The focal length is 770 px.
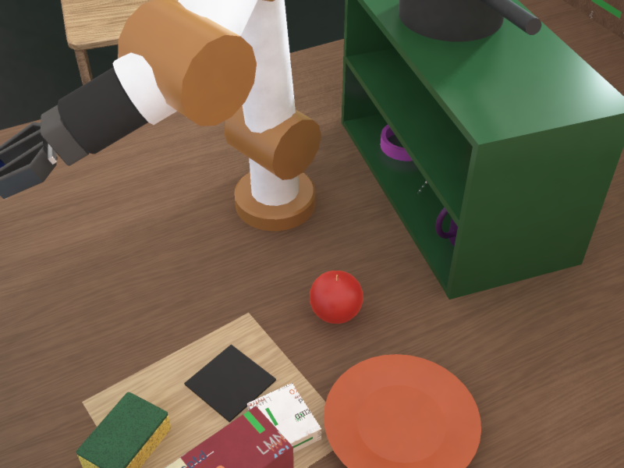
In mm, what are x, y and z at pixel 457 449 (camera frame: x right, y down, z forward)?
(187, 277, 987)

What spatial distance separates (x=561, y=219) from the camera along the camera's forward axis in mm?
1139

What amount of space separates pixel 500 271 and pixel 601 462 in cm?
31.5

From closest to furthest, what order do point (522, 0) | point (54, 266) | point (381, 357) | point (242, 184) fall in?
point (381, 357)
point (54, 266)
point (242, 184)
point (522, 0)

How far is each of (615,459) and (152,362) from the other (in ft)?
2.094

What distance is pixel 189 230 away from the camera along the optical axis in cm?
129.5

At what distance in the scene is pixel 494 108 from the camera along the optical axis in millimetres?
1034

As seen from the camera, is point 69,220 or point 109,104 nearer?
point 109,104

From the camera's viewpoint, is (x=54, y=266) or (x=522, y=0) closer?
(x=54, y=266)

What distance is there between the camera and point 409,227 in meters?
1.282

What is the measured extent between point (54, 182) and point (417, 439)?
800 millimetres

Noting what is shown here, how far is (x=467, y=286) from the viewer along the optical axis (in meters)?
1.177

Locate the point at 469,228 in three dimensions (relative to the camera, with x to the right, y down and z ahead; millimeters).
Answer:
(223, -8, 1083)

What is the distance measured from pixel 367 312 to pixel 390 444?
0.228 m

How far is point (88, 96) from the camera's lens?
0.837 meters

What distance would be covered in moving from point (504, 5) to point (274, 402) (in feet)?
1.987

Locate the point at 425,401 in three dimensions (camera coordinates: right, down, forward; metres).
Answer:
(0.155, 0.228, 1.048)

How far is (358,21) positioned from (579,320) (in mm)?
630

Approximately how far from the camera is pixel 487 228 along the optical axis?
1.096 meters

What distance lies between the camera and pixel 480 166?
1.004 meters

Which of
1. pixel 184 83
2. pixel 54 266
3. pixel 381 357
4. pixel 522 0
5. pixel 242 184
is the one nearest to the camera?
pixel 184 83

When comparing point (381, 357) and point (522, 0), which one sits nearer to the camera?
point (381, 357)

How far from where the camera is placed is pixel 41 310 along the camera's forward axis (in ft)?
3.840
